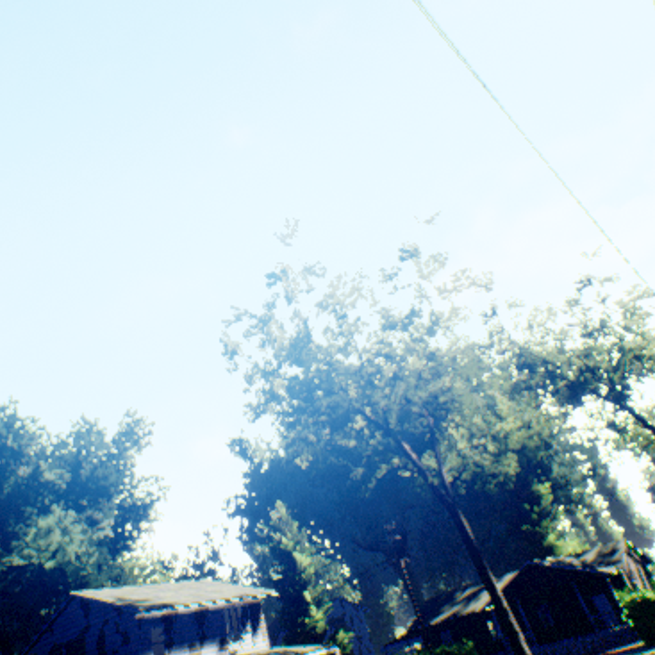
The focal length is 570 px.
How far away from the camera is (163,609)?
3388cm

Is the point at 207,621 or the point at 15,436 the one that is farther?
the point at 15,436

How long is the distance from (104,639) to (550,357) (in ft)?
145

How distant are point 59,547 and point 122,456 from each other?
9.92 meters

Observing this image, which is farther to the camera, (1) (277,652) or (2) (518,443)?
(2) (518,443)

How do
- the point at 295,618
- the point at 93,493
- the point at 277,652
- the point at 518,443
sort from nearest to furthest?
the point at 277,652, the point at 93,493, the point at 295,618, the point at 518,443

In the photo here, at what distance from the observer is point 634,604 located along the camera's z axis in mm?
45223

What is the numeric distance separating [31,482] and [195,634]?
22.8 m

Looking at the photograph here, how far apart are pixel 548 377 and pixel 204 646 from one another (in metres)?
37.1

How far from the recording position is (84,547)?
150 ft

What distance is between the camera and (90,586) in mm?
45038

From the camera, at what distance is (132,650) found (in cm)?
3199

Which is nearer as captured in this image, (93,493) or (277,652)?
(277,652)

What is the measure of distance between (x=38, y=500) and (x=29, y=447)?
17.6 ft

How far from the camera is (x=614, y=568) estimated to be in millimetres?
54957

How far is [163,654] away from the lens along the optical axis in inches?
1306

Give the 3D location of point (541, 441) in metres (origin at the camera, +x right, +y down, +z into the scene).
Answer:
(27.14, 14.35, 83.85)

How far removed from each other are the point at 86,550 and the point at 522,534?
5546 centimetres

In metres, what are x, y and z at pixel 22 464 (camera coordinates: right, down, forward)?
(-27.12, 12.13, 49.31)

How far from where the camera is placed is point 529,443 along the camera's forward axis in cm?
8329

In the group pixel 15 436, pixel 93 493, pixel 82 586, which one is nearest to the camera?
pixel 82 586

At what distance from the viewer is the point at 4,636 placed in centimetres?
4470

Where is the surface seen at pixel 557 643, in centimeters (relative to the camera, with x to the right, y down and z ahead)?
(1740, 2445, 5322)
